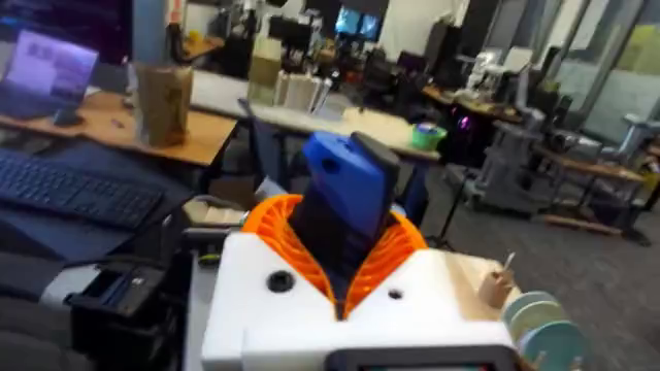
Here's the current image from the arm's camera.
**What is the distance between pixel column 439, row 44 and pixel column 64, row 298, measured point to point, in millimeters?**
5547 millimeters.

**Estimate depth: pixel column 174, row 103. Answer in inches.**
54.2 inches.

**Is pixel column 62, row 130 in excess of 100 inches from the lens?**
No.

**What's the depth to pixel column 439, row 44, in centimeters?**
522.8 centimeters.

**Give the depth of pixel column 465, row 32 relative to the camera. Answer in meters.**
5.177 meters.

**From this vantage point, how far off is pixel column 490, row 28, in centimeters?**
522.7 centimeters.

